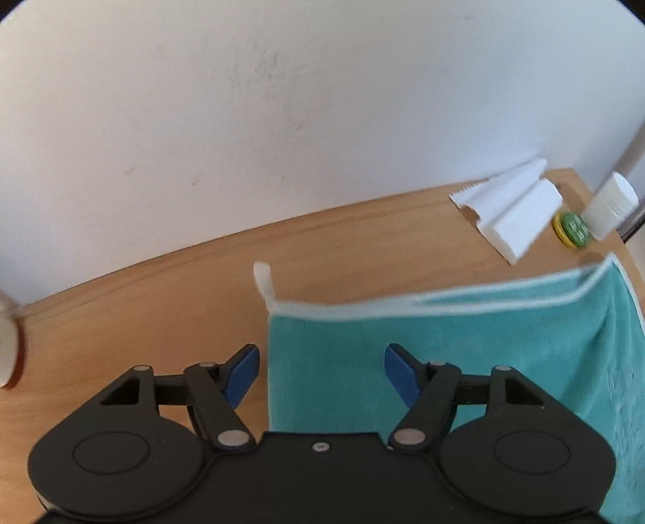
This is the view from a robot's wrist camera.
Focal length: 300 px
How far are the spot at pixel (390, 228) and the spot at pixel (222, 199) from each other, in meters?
0.117 m
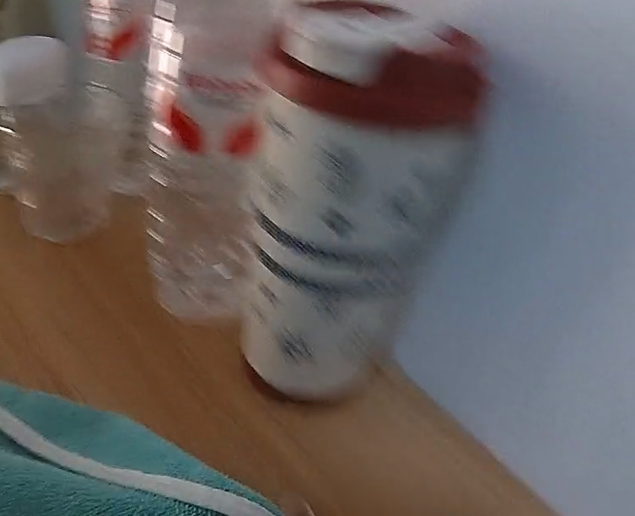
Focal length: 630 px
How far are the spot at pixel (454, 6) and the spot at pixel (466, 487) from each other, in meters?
0.222 m
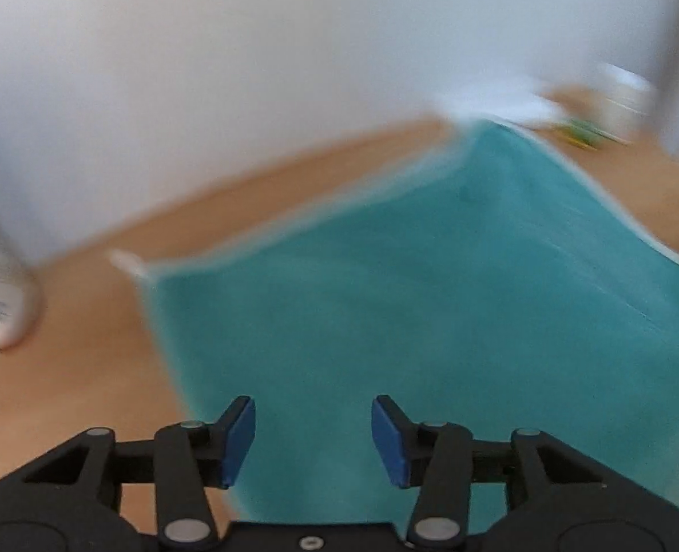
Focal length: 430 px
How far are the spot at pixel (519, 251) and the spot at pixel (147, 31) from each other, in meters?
0.274 m
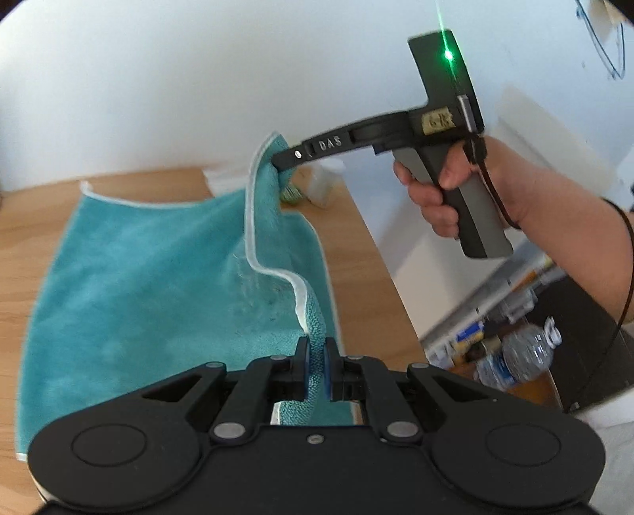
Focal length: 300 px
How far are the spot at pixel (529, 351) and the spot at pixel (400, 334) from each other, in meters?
1.020 m
